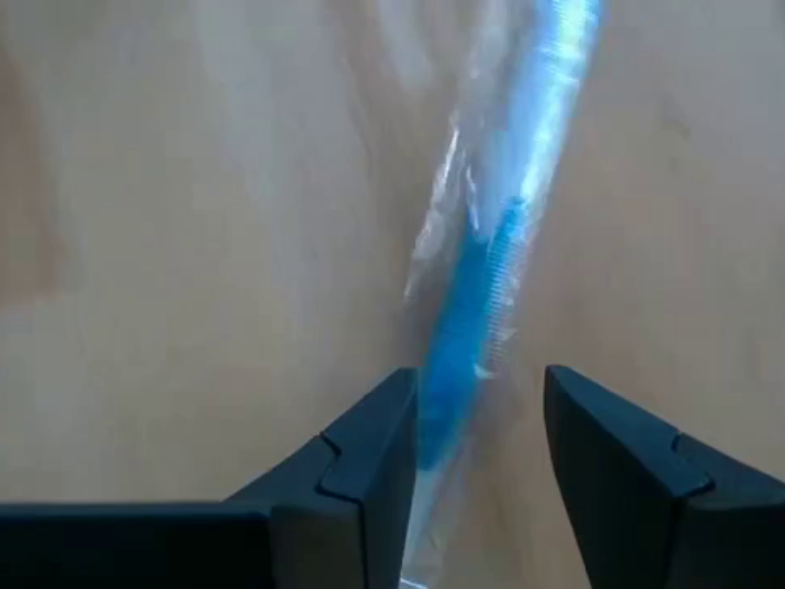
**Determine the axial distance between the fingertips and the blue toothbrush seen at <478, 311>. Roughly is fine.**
About 1 cm, forward only.

